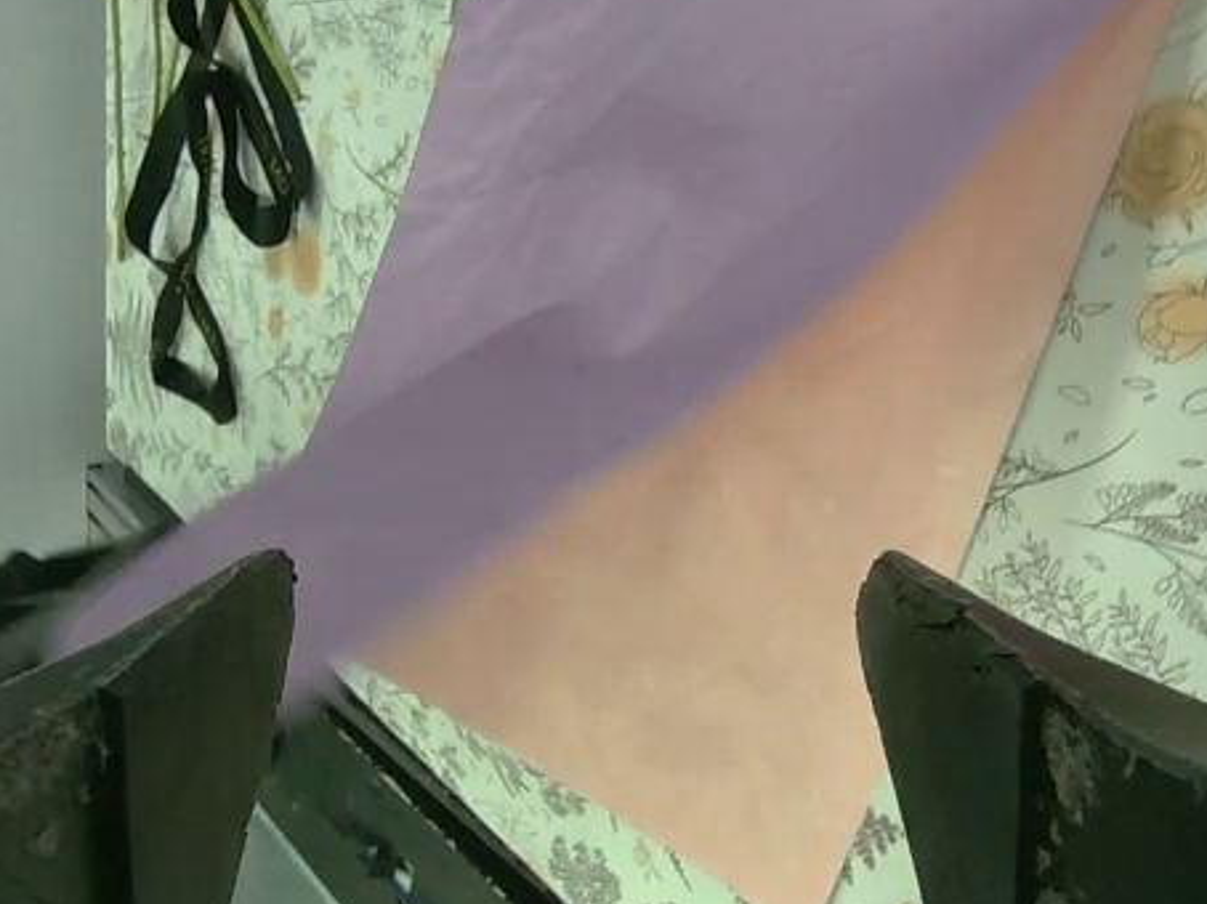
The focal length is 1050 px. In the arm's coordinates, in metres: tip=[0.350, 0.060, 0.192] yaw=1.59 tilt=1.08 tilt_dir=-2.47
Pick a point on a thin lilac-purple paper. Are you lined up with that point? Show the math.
Thin lilac-purple paper: pixel (745, 30)
Going straight down, the gripper lands at: (1096, 463)
Error right in the image ≈ -0.116 m
Error up in the image ≈ 0.133 m
Image right, in the arm's axes = (cos(yaw), sin(yaw)) = (cos(1.59), sin(1.59)) = (-0.019, 1.000)
Image up, in the arm's axes = (-sin(yaw), cos(yaw)) = (-1.000, -0.019)
Move = error right · image right + error up · image up = -0.116 · (-0.019, 1.000) + 0.133 · (-1.000, -0.019) = (-0.131, -0.119) m
New position = tip + move = (0.350, 0.060) + (-0.131, -0.119) = (0.219, -0.059) m
Length of the move = √((-0.131)² + (-0.119)²) = 0.177 m
Lined up (within 0.02 m)? 0.177 ≥ 0.02, so no
